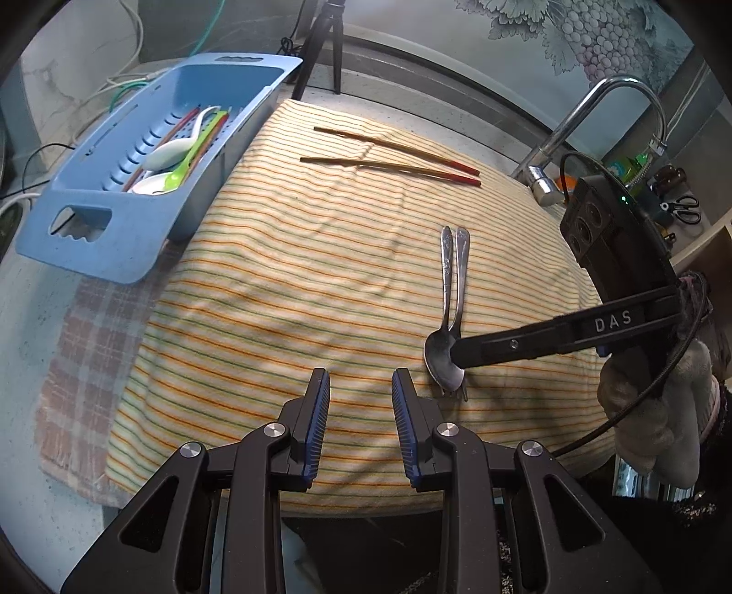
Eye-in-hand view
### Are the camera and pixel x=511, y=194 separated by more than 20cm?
yes

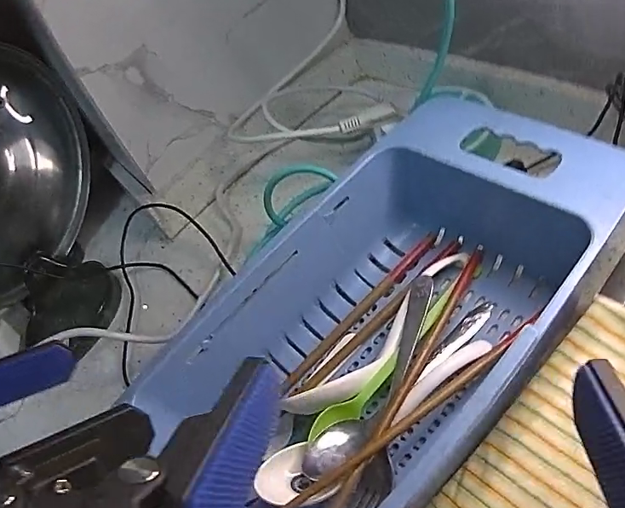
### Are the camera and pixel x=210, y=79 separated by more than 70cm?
no

